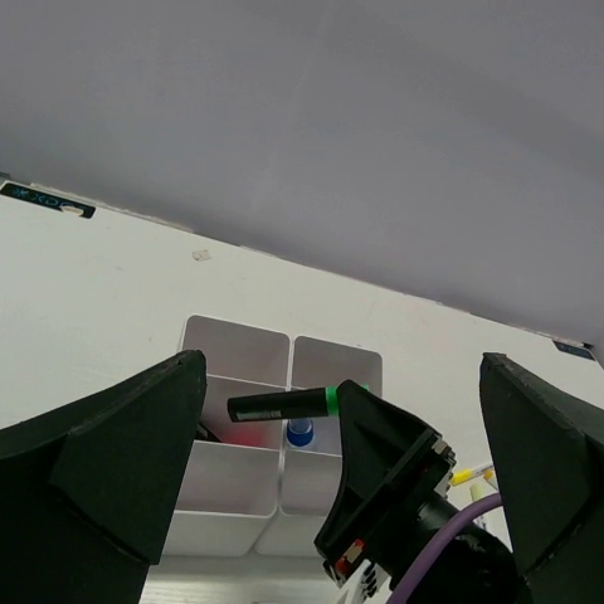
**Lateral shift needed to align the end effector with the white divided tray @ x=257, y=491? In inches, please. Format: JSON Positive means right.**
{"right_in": -3.2}

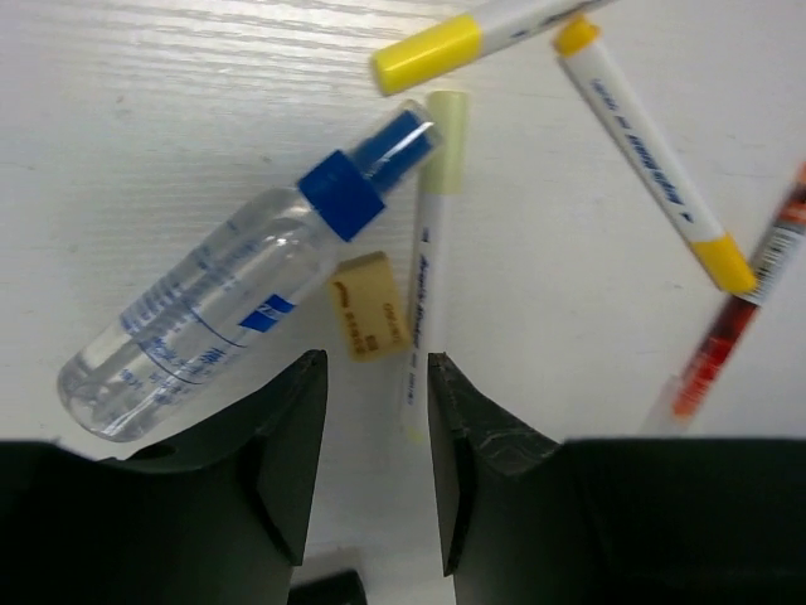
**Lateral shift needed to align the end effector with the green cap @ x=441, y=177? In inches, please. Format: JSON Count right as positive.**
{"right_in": 0.8}

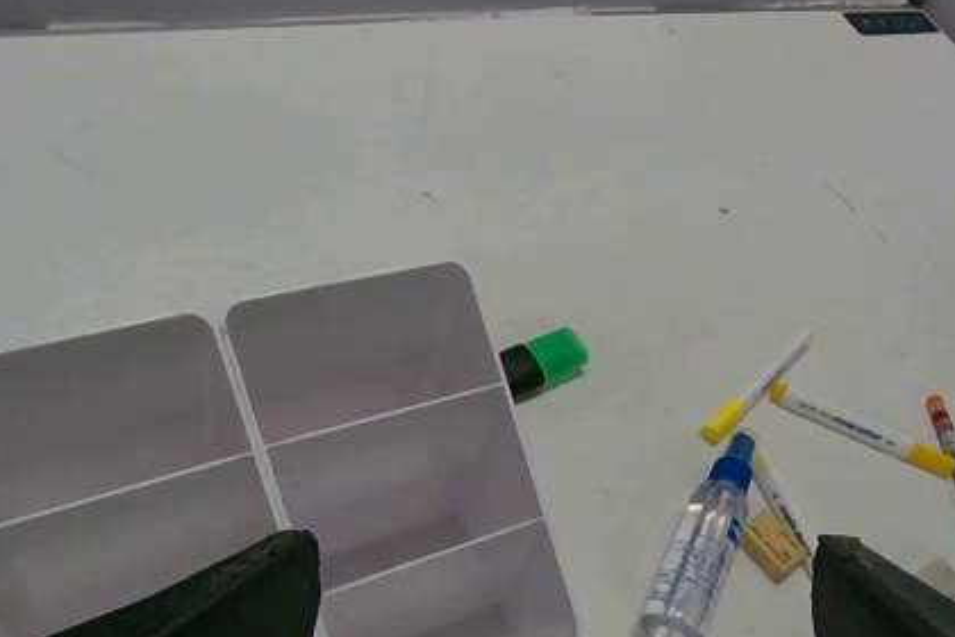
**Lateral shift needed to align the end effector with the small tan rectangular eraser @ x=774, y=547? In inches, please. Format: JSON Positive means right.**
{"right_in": 3.9}

